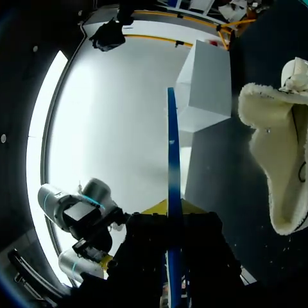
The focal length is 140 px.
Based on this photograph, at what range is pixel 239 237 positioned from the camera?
0.747 ft

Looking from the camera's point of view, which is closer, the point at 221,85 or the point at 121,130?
the point at 221,85

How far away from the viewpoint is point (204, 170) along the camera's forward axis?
514mm

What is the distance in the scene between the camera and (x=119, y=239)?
1.57m

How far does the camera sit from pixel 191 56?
44.8 centimetres

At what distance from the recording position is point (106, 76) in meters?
1.59

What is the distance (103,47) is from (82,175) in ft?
5.06

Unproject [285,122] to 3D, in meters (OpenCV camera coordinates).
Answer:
(0.164, -0.041, 0.106)

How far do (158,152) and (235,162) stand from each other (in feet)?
4.34

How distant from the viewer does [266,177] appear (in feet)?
0.64

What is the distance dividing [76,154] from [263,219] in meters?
1.90

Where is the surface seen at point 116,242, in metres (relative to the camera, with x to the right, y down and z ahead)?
(-0.581, 1.241, 1.574)

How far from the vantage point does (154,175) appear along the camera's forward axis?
1624mm

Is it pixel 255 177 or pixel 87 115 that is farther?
pixel 87 115

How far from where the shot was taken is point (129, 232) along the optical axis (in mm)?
69

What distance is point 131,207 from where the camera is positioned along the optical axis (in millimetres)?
1615

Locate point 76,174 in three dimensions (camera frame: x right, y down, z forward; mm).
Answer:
(-1051, 267, 1604)

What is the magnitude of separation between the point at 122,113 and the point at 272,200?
66.12 inches

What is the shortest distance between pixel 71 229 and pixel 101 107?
5.461ft

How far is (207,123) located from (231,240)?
417 mm

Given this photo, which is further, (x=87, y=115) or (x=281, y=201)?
(x=87, y=115)

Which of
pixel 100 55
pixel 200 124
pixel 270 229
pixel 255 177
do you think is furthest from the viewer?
pixel 100 55

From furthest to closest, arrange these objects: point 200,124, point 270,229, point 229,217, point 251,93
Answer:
1. point 200,124
2. point 229,217
3. point 270,229
4. point 251,93
